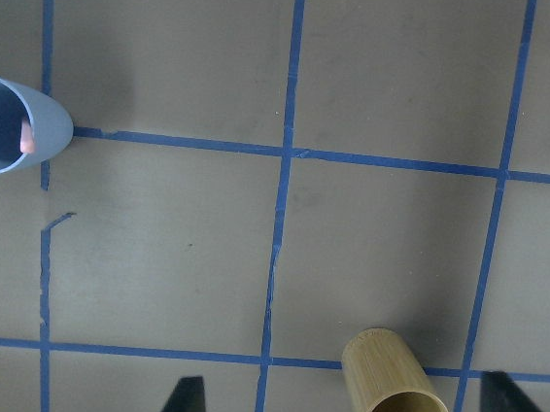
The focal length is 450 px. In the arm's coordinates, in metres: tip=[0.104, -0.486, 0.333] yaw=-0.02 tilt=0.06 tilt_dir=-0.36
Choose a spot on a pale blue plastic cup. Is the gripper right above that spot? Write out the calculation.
Pale blue plastic cup: at (54, 123)
Spot straight below the gripper: (299, 233)
Gap right in the image ≈ -0.218 m
Gap up in the image ≈ 0.116 m
Image right, in the arm's axes = (cos(yaw), sin(yaw)) = (cos(-0.02), sin(-0.02)) = (1.000, -0.020)
Image up, in the arm's axes = (-sin(yaw), cos(yaw)) = (0.020, 1.000)
Move = gap right * image right + gap up * image up = -0.218 * (1.000, -0.020) + 0.116 * (0.020, 1.000) = (-0.216, 0.120) m
New position = tip + move = (0.104, -0.486) + (-0.216, 0.120) = (-0.112, -0.366) m
Length of the move = sqrt((-0.216)^2 + 0.120^2) = 0.247 m
Lined up (within 0.02 m)? 0.247 >= 0.02, so no
